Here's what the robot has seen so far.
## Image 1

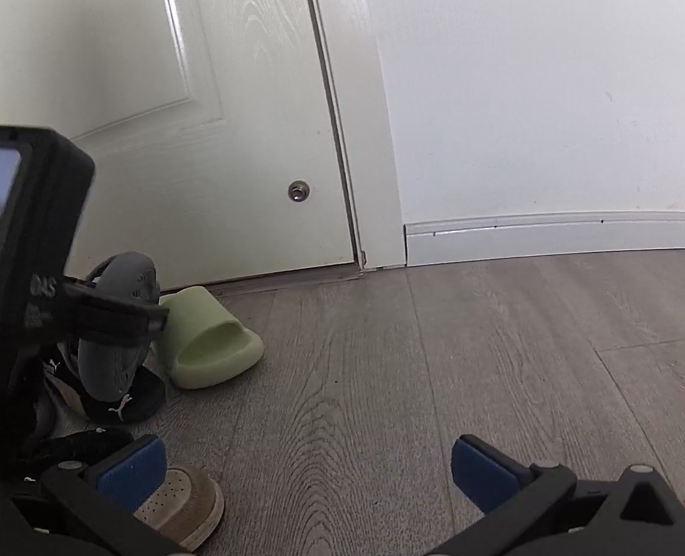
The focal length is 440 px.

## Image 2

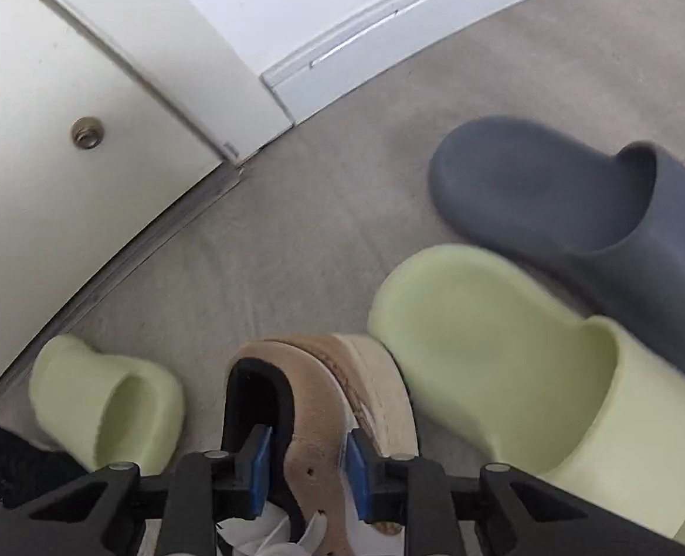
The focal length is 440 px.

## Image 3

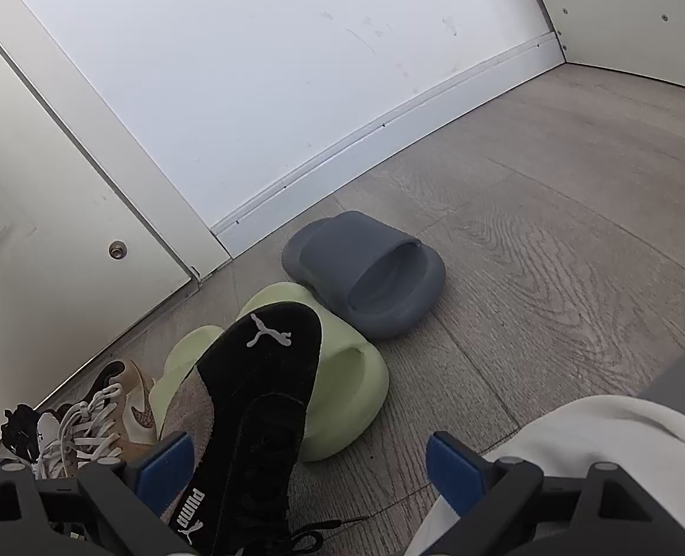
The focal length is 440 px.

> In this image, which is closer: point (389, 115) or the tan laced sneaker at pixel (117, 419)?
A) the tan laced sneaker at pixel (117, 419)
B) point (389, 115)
A
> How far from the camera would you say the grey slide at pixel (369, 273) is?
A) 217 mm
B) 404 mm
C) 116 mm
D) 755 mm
B
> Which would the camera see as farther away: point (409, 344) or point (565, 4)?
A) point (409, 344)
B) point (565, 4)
B
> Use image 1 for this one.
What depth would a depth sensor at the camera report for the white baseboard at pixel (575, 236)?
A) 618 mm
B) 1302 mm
A
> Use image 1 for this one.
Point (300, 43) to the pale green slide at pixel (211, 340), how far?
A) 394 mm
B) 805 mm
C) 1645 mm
A
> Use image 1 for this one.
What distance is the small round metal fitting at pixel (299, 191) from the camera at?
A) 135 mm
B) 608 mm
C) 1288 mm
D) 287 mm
B
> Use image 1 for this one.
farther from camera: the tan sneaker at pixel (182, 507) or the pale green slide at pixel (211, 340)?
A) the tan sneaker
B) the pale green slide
B
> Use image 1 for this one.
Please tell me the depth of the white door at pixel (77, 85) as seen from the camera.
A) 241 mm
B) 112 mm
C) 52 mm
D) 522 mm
D
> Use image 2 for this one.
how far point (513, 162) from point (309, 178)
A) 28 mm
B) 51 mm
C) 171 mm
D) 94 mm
C
